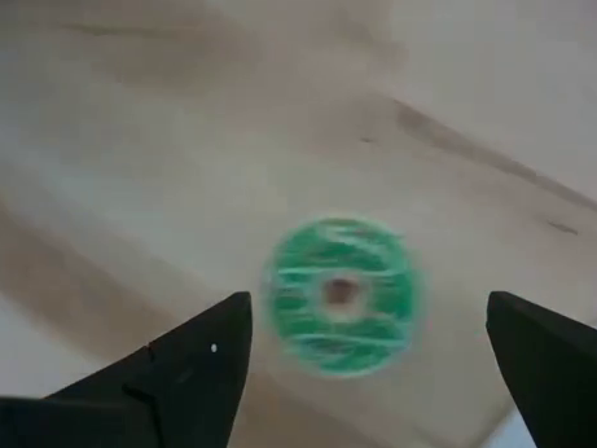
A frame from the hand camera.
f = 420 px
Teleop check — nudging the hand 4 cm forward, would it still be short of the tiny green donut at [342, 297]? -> no
